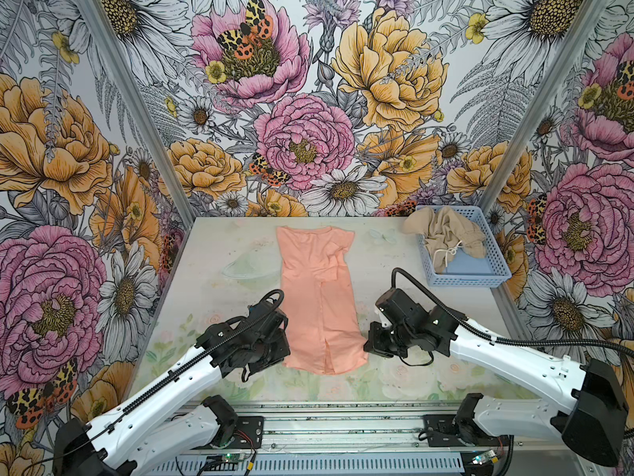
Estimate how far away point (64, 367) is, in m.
0.660
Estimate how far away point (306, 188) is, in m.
1.156
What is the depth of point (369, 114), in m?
0.947
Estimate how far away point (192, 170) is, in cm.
110.1
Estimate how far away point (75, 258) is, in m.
0.689
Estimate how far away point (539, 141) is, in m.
0.930
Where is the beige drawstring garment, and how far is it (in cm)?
(442, 231), 108.8 cm
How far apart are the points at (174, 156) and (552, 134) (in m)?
1.200
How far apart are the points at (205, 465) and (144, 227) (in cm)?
69.6
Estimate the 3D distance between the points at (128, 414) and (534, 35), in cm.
120.4
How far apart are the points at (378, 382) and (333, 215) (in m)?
0.679
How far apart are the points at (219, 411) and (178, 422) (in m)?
0.095
